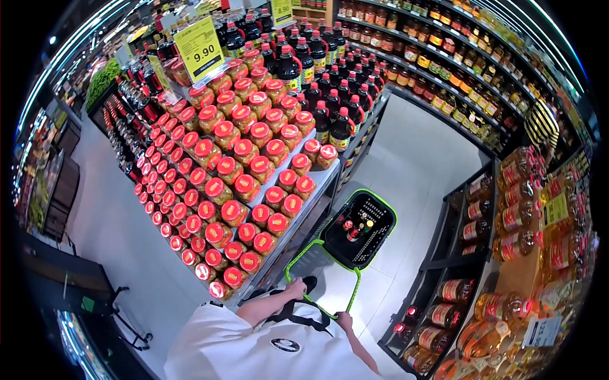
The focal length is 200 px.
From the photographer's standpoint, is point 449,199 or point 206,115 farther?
point 449,199

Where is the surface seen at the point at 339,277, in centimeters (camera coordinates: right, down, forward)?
(26.1, 77.3, 152.4)

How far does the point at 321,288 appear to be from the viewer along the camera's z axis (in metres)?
1.438

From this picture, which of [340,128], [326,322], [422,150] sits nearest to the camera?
[326,322]

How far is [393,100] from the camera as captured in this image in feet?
7.968

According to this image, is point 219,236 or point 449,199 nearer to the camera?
point 219,236

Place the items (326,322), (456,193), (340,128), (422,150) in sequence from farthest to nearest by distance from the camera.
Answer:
(422,150) > (456,193) > (340,128) > (326,322)

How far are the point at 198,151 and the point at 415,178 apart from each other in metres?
2.019

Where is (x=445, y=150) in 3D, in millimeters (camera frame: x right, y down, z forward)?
(1800, -479, 2077)

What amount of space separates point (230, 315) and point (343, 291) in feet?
4.901

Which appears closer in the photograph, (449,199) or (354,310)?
(354,310)

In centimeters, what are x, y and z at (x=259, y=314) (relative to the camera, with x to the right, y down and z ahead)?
(-12.6, 32.3, 40.2)

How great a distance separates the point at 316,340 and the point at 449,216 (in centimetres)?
175.1

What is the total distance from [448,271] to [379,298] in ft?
2.157

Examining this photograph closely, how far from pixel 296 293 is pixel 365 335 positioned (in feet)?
4.029

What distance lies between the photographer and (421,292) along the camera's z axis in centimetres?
123.1

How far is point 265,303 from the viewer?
0.456 m

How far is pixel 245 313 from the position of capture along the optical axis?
1.193ft

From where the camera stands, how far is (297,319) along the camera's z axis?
0.448 meters

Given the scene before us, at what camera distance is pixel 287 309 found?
1.689ft

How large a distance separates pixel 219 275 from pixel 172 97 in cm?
73.1

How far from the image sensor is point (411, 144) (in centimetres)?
203.5

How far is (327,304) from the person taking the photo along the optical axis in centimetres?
150.2
